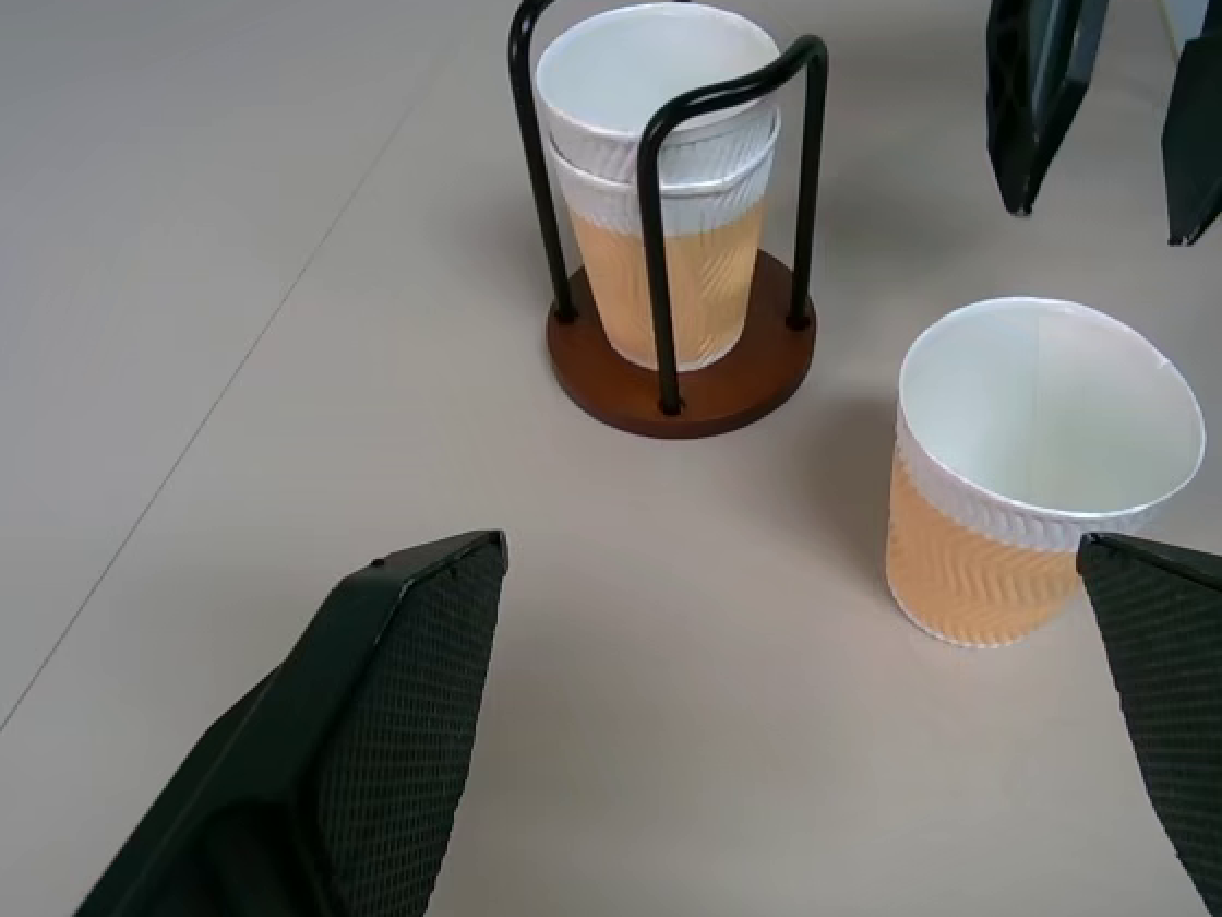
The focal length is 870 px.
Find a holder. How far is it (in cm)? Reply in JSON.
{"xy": [753, 380], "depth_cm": 30.9}
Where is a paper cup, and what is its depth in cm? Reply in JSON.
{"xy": [1050, 426], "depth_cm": 24.8}
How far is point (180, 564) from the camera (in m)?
0.283
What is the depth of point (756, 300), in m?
0.331
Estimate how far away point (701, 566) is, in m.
0.278
